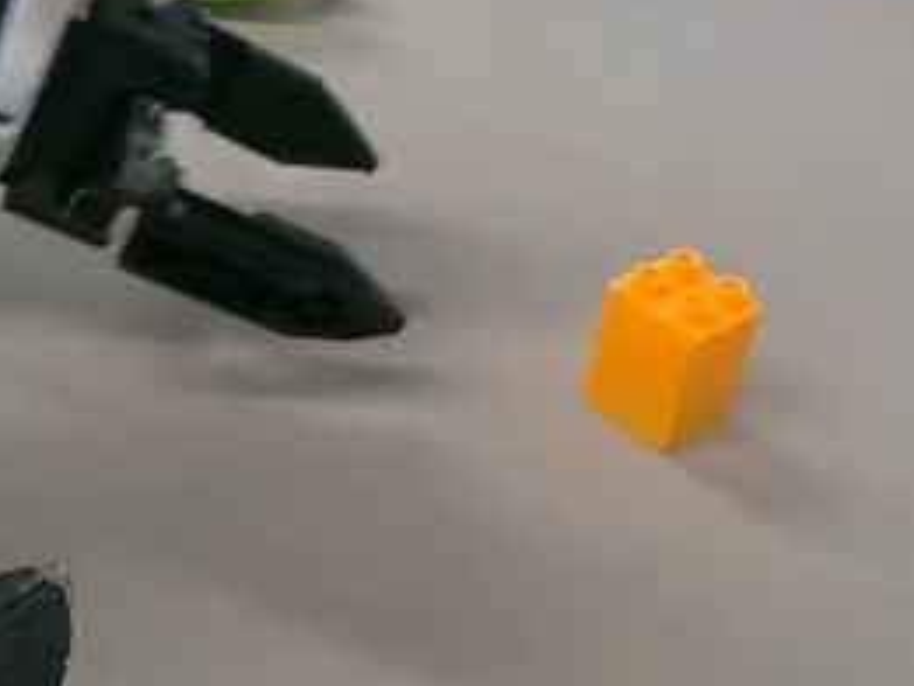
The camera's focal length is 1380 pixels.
Does the yellow cube fit in 2 cm of space side to side? Answer yes or no.
=> no
